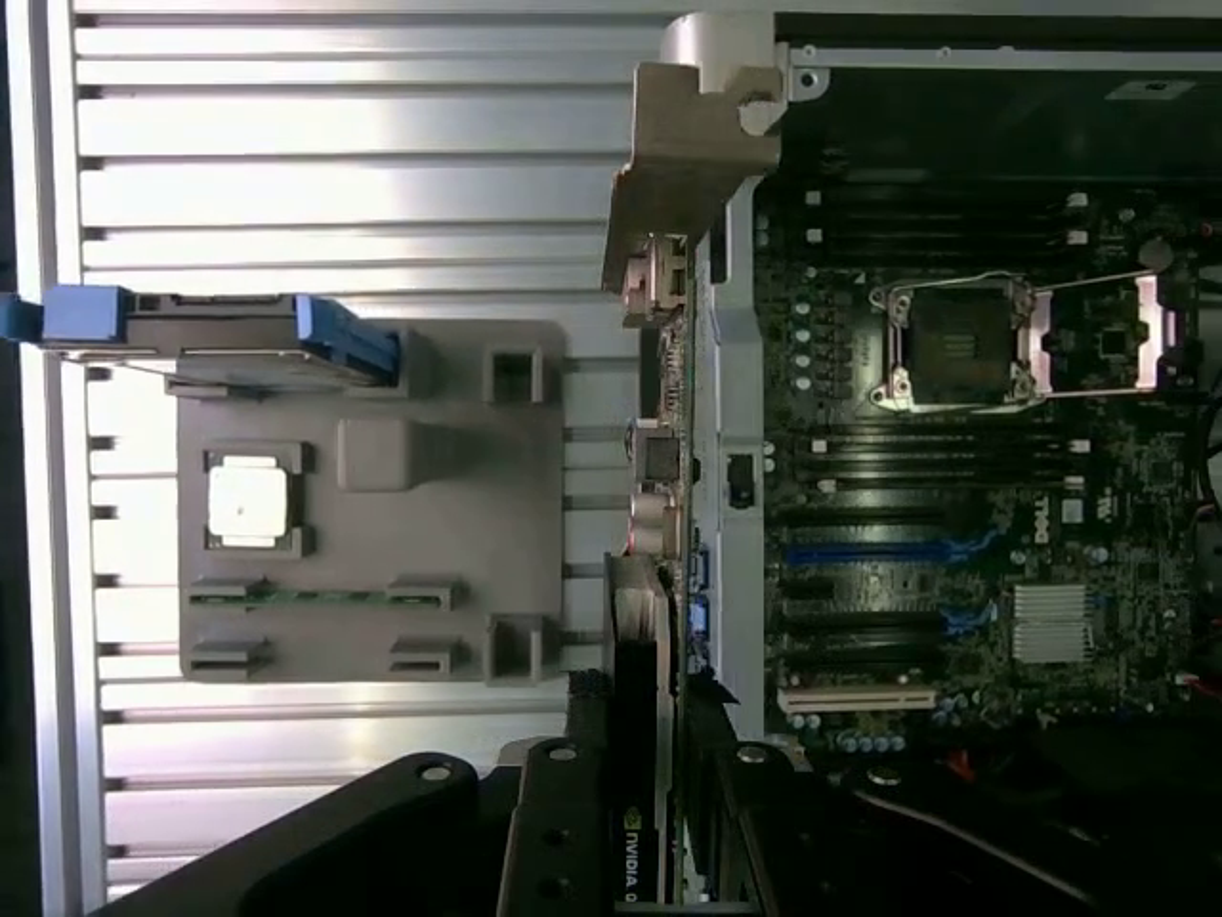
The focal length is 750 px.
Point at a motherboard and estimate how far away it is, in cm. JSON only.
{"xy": [982, 358], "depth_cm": 42.3}
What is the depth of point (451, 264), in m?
0.436
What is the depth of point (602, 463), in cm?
44.2
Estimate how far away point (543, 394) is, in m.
0.432
